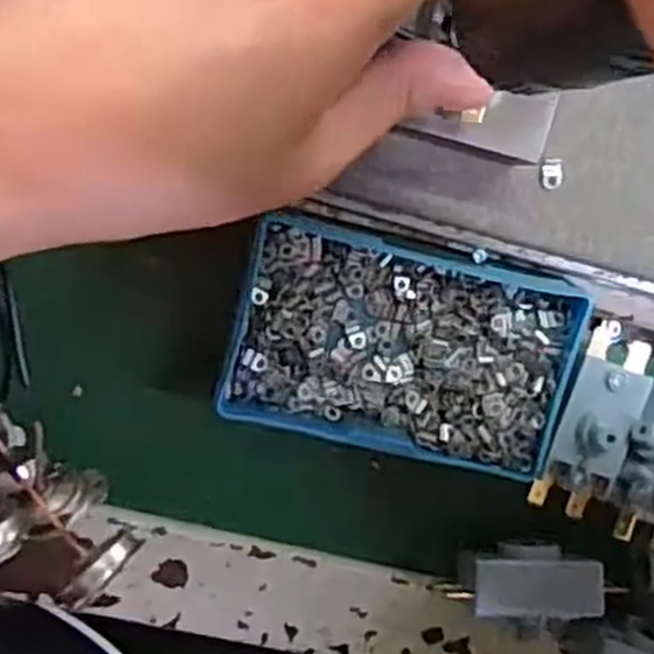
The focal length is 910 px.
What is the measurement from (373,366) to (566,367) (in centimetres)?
6.7

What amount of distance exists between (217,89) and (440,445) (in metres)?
0.176

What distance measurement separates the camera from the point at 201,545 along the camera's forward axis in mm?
333

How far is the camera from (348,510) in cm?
34.4

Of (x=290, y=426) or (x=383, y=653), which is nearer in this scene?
(x=290, y=426)

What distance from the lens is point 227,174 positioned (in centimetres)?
18.9

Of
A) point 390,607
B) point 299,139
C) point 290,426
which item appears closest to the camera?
point 299,139

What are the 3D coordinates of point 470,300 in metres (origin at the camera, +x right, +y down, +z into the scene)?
(0.050, -0.009, 0.314)

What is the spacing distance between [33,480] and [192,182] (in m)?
0.138

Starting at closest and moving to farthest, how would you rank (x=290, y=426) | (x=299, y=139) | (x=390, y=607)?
(x=299, y=139)
(x=290, y=426)
(x=390, y=607)

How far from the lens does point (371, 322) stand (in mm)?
320

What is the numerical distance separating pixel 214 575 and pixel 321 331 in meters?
0.098

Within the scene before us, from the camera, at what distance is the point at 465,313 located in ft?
1.036

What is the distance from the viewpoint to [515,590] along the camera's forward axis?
320 millimetres

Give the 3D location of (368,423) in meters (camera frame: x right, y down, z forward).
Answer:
(0.015, 0.034, 0.322)

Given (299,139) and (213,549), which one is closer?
(299,139)

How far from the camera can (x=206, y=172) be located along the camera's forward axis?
186mm

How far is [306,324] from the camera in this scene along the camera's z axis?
0.315m

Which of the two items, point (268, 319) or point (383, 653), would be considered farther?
point (383, 653)

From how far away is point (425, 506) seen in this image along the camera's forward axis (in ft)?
1.139

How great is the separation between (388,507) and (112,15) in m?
0.222

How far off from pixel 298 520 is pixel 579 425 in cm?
11.0

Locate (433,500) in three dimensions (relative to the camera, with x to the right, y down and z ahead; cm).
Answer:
(4.1, 6.6, 34.7)
